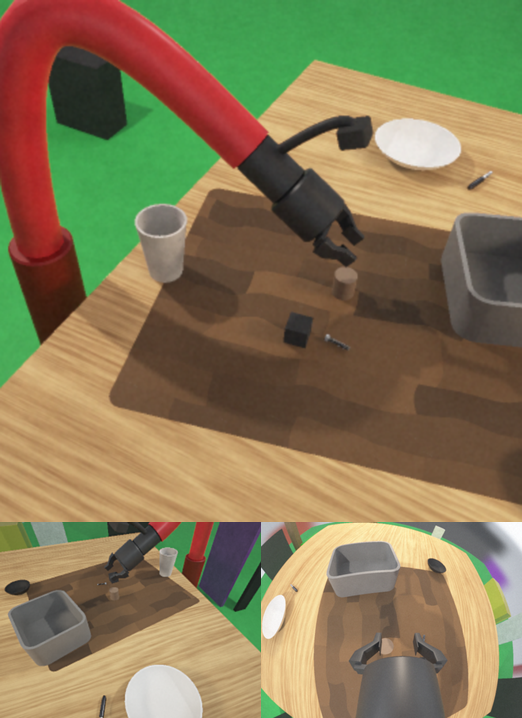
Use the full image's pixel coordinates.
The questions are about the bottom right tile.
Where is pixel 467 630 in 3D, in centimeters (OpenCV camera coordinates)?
(26.0, 3.7, 27.8)

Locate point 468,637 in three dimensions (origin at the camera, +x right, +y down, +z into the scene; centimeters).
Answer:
(25.6, 5.8, 26.9)

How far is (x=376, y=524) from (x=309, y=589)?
24.74 inches

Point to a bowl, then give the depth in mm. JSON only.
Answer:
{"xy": [436, 565], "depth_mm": 361}

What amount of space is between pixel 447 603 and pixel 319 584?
1.386ft

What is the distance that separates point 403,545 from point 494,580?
78.53 inches

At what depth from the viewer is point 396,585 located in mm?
290

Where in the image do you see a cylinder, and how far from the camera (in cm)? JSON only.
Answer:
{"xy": [386, 646], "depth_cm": 19.1}

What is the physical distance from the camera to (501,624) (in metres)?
0.77

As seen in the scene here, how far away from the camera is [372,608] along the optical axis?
0.825ft

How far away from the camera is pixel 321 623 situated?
21.7 cm

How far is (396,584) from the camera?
291 millimetres

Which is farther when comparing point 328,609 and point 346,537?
point 346,537

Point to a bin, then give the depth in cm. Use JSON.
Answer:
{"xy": [361, 563], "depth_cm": 30.3}

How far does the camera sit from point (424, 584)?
310mm

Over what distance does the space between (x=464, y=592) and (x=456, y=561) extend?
0.835 feet

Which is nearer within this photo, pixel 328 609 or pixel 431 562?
pixel 328 609

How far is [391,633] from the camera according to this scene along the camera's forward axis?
0.778 feet

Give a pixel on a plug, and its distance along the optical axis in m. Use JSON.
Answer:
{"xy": [294, 588], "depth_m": 0.225}

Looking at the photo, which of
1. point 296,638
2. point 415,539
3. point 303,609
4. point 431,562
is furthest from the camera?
point 415,539

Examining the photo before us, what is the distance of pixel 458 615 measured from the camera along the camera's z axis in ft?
0.96
